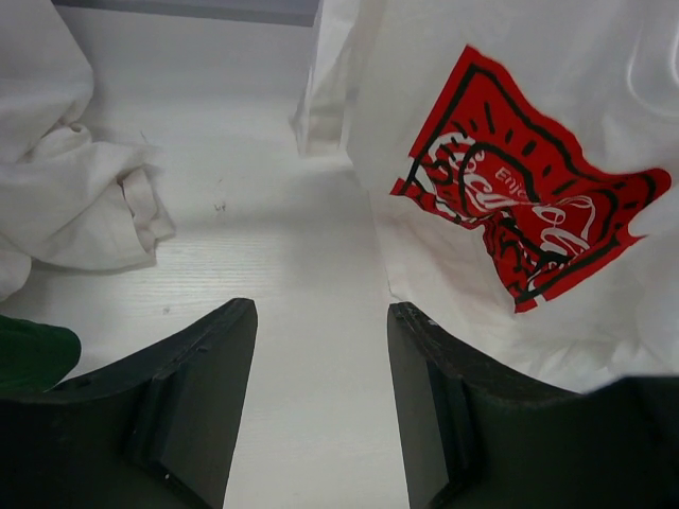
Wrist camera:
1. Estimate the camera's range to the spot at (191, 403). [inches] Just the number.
3.4
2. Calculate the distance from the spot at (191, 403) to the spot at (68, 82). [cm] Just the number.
51.4
